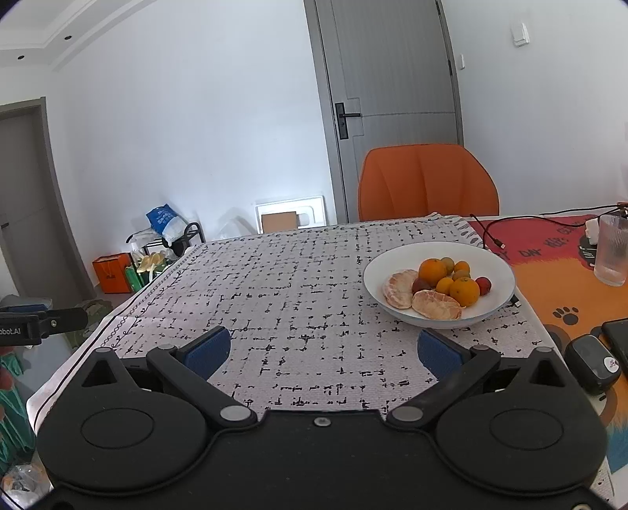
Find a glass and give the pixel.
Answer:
[612, 255]

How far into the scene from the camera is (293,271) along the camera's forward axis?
498 millimetres

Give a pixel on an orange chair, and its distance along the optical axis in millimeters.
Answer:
(428, 183), 902 millimeters

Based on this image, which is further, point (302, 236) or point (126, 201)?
point (126, 201)

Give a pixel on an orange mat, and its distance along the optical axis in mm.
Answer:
(561, 283), 348 mm

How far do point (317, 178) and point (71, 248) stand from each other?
2.36 m

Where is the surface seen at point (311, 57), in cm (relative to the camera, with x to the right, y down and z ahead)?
(-7.3, -125.4, 150.7)

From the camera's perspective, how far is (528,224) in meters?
0.56

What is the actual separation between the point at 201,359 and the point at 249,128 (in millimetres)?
1911

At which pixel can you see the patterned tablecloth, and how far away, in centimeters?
(298, 298), 42.9 centimeters

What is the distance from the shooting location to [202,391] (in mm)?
63

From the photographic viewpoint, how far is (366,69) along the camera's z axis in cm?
151.7

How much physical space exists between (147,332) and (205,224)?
1806mm

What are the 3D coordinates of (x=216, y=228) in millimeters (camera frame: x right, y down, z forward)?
(-783, -221, 2057)

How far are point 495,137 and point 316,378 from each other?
147.0 centimetres

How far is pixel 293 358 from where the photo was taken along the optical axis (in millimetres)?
315

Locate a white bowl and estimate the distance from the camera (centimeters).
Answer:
[495,263], 36.4 centimeters

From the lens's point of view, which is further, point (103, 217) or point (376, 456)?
point (103, 217)

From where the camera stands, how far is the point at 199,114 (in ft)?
5.59

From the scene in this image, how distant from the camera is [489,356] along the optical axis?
7.8 centimetres

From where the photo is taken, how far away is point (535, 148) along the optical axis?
34.33 inches

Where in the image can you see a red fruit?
(484, 285)

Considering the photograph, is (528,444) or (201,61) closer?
(528,444)
